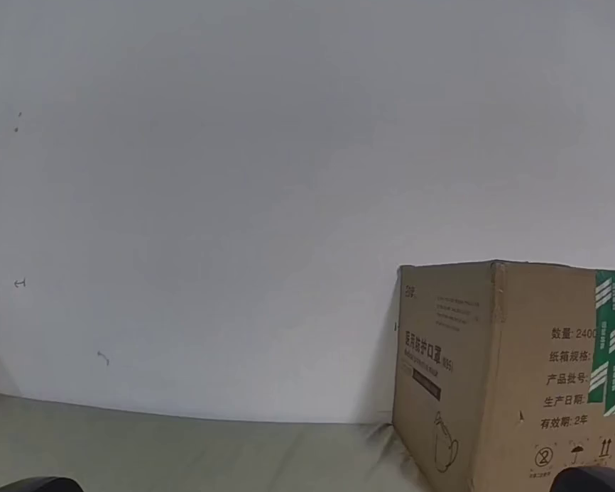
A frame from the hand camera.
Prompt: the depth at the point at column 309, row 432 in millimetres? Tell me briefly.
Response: 1077 mm from the camera.

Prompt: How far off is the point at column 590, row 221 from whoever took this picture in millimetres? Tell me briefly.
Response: I'd estimate 1288 mm.

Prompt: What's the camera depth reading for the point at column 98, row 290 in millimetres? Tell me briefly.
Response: That's 1169 mm.

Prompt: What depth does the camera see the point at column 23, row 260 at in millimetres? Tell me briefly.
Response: 1156 mm or so.

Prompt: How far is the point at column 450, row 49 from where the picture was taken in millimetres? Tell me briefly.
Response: Roughly 1306 mm.

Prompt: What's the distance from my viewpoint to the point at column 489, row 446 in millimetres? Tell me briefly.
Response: The camera is 590 mm from the point at column 489, row 446.

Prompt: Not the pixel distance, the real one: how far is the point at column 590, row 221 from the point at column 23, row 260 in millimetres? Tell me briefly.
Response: approx 2041 mm

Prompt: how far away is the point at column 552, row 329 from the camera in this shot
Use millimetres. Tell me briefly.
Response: Looks like 606 mm.

